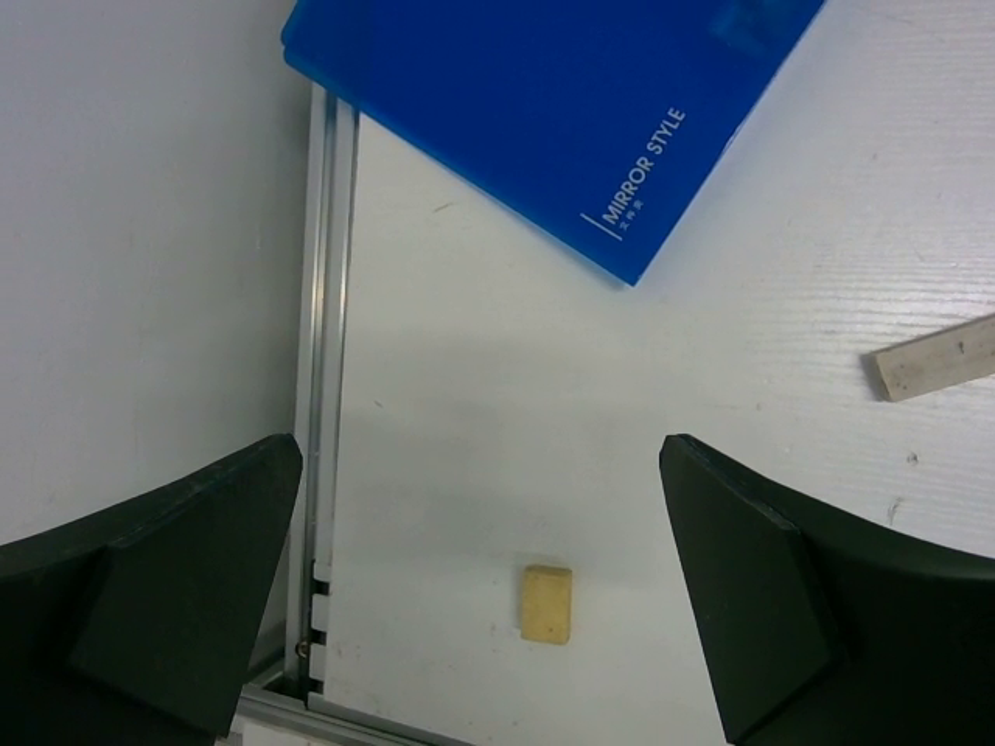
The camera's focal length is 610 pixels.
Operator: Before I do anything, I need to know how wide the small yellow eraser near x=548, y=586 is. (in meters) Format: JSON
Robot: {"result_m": 0.023}
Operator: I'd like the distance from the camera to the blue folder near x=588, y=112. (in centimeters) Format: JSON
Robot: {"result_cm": 26.3}
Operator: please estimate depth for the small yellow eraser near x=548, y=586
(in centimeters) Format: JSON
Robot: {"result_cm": 27.7}
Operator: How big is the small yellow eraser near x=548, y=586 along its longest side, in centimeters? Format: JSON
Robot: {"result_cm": 3.4}
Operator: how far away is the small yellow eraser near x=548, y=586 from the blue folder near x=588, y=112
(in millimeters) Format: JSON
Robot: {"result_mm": 212}
